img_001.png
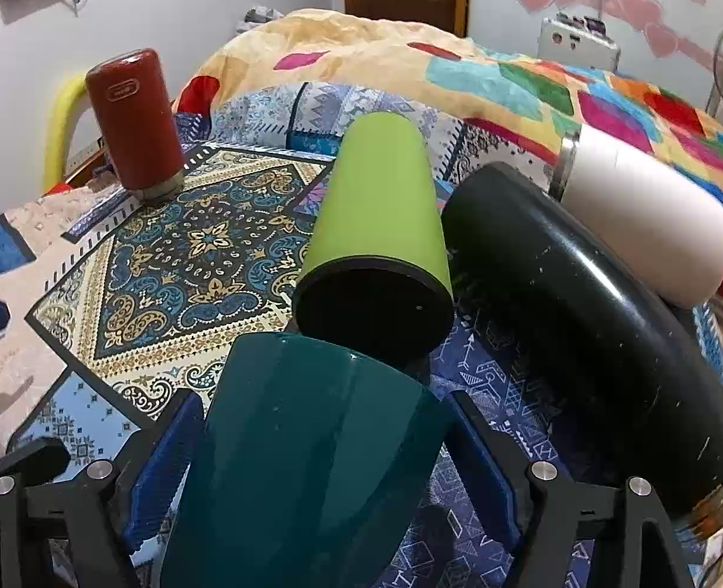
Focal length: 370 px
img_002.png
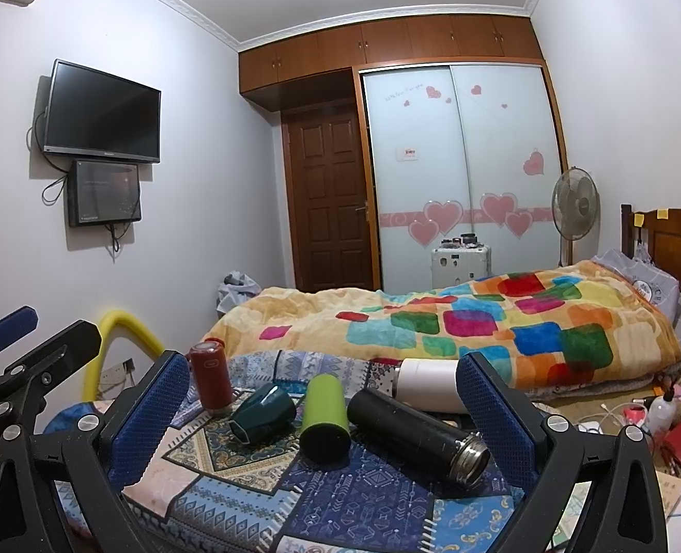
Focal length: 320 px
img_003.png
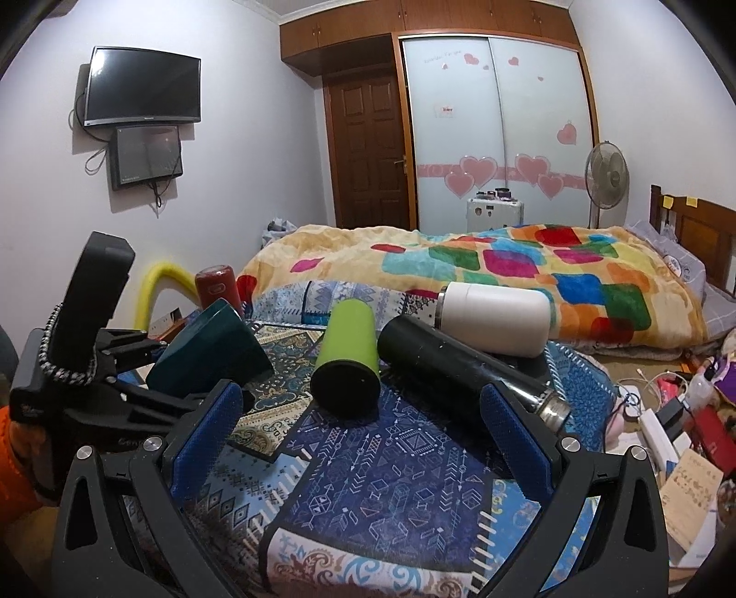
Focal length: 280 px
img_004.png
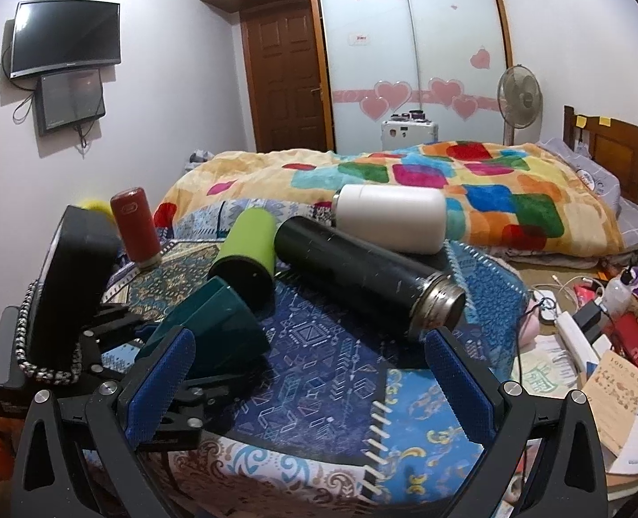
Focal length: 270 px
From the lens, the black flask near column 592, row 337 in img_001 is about 5 inches away.
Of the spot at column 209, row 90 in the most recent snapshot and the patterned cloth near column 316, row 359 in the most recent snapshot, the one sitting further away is the spot at column 209, row 90 in the most recent snapshot.
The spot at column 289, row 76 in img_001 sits 19 inches from the camera.
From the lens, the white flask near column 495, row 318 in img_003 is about 11 inches away.
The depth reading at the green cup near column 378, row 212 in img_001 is 6 inches.
